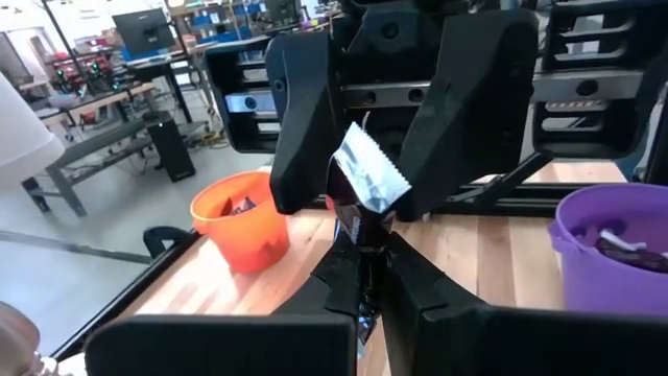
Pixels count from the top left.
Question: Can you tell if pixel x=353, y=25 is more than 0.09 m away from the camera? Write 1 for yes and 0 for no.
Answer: 1

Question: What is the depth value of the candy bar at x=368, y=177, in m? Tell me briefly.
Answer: The camera is 0.091 m from the candy bar at x=368, y=177.

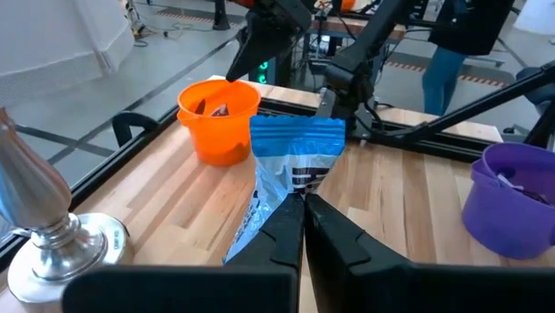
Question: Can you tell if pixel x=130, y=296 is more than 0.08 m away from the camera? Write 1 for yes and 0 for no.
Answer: 0

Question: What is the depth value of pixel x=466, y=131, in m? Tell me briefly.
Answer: The camera is 0.679 m from pixel x=466, y=131.

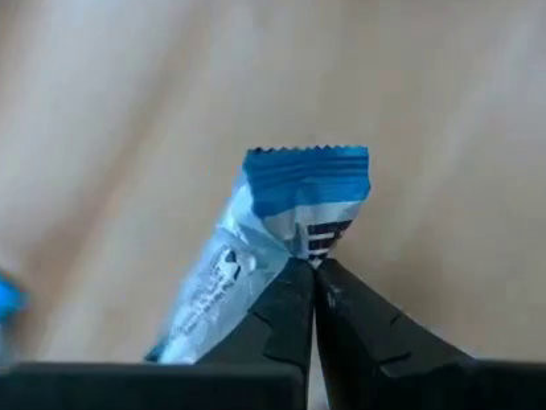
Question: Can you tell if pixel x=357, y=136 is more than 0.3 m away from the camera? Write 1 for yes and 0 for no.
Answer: 0

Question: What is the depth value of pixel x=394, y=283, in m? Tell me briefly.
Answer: The camera is 0.125 m from pixel x=394, y=283.

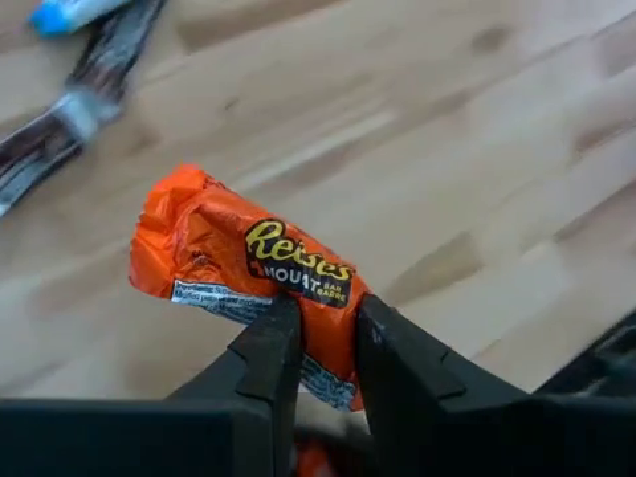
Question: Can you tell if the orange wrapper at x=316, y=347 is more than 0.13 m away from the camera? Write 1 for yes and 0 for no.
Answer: 0

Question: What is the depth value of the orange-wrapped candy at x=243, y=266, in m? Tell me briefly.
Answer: The camera is 0.102 m from the orange-wrapped candy at x=243, y=266.

